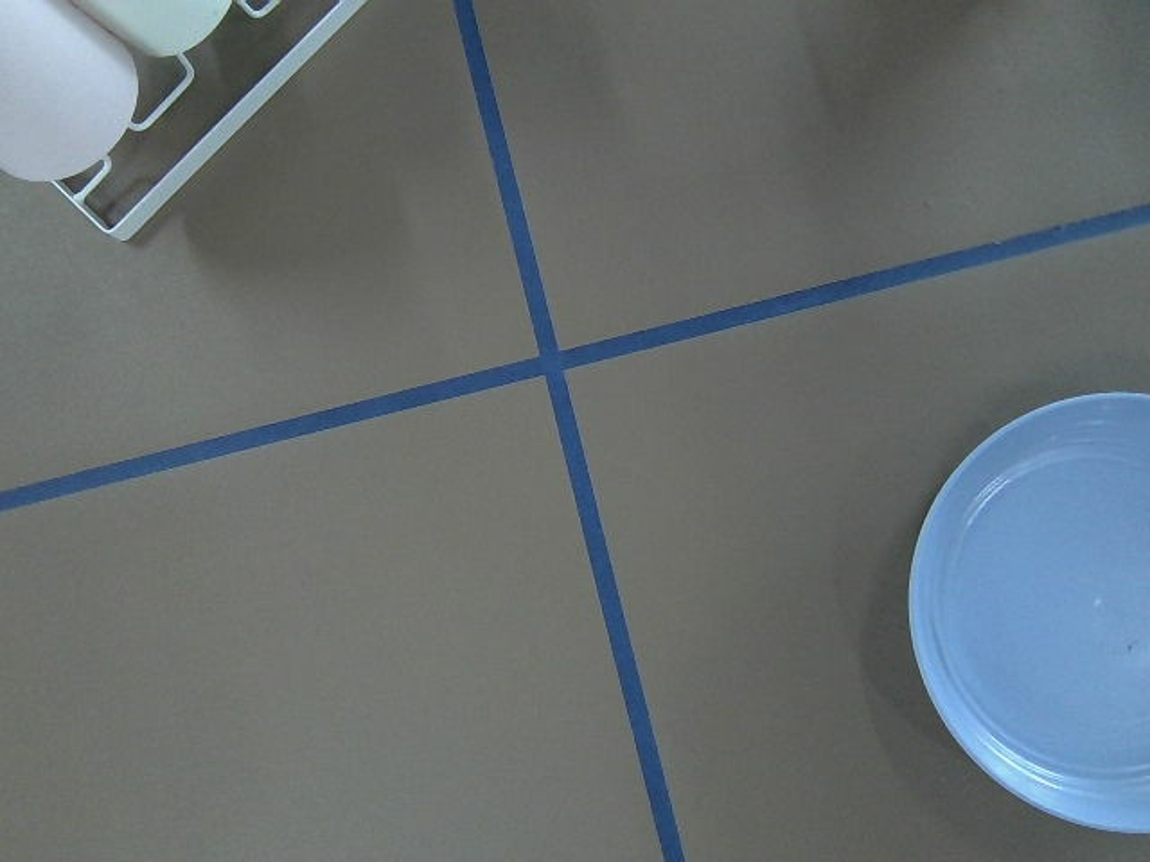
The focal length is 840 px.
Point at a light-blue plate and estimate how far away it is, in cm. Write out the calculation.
Pixel: (1032, 555)
Opposite edges: (1029, 413), (1029, 801)
Size in the image = 801 - 413 = 388 px
True size ≈ 18.1 cm
Distance from the camera = focal length · true size / size in the image = 840 · 18.1 / 388 = 39.2 cm
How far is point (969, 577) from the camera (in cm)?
40.6
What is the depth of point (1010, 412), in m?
0.414
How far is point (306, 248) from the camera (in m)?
0.433
